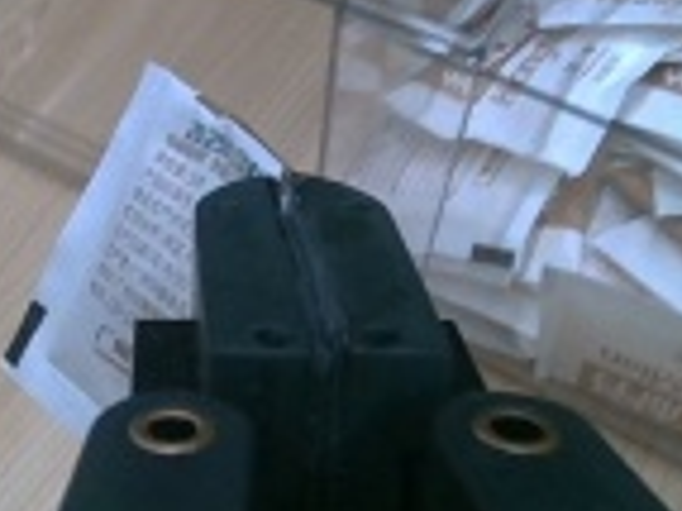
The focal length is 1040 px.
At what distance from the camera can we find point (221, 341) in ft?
0.267

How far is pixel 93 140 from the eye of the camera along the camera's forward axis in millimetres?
271

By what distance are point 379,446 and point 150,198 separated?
0.200 feet

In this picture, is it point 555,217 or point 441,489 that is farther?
point 555,217

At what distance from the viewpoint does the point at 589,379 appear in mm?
246

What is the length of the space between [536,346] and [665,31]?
7.9cm

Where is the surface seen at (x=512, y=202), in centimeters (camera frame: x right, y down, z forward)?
(3.6, -1.2, 23.2)

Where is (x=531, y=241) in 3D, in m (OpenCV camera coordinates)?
(0.040, -0.003, 0.231)

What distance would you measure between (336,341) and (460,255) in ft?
0.496

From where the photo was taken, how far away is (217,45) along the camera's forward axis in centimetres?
20.9

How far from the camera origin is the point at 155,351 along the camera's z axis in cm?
9.4

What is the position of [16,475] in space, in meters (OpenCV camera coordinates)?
(-0.077, 0.052, 0.241)

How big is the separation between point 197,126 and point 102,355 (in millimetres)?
32

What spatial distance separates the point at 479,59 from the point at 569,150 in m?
0.059

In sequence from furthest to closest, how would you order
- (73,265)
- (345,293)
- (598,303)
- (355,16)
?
(598,303) > (355,16) > (73,265) > (345,293)

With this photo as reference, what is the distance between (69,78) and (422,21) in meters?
0.105

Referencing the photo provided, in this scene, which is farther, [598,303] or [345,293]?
[598,303]

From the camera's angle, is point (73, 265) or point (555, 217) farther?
point (555, 217)

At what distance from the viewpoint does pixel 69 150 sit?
28.0 centimetres

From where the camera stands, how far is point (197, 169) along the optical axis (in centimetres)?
12.9

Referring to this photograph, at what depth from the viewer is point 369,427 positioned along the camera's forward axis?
8.3 cm

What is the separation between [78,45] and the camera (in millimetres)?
233

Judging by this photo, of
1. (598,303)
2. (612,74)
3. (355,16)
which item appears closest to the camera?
(355,16)
